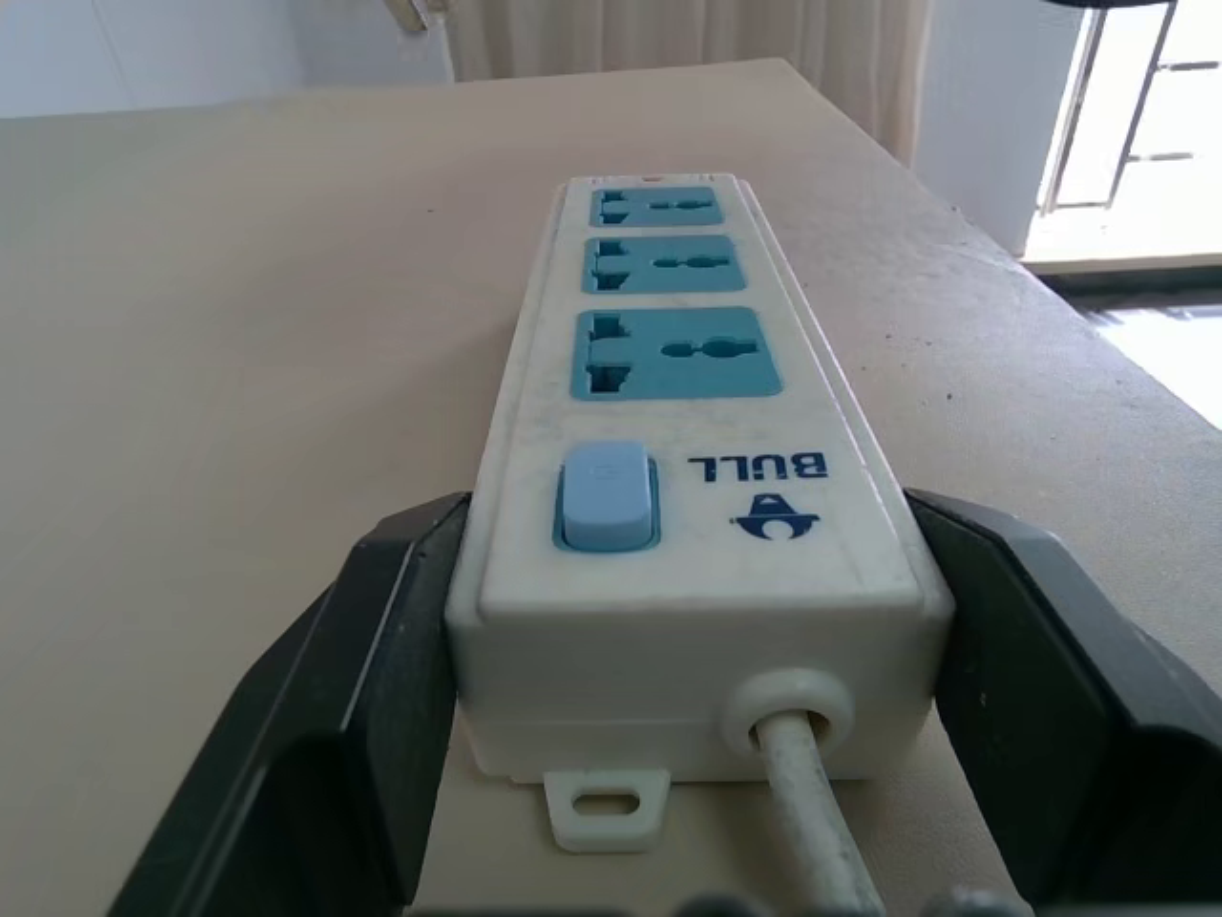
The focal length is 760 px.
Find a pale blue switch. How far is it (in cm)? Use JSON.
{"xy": [604, 486], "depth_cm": 9.2}
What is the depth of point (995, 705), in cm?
7.4
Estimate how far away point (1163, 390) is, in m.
0.17
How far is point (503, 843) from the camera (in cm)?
9.6
